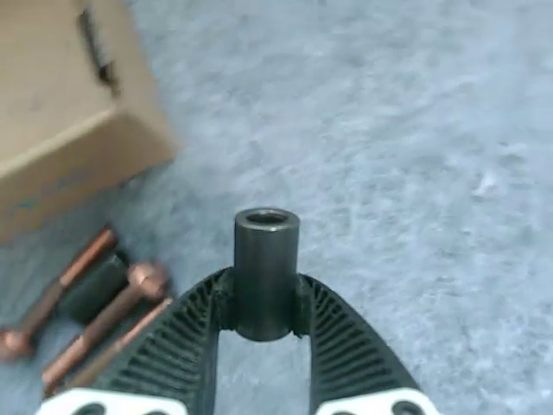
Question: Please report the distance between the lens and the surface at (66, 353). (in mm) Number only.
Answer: 180

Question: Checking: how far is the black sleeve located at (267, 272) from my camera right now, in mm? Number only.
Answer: 110

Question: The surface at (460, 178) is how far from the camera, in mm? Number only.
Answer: 172

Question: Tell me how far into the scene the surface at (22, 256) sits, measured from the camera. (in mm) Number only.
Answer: 200

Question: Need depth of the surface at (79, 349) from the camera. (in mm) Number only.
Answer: 180

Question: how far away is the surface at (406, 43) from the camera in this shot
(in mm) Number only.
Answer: 185

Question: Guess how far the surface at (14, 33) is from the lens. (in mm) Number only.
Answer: 221

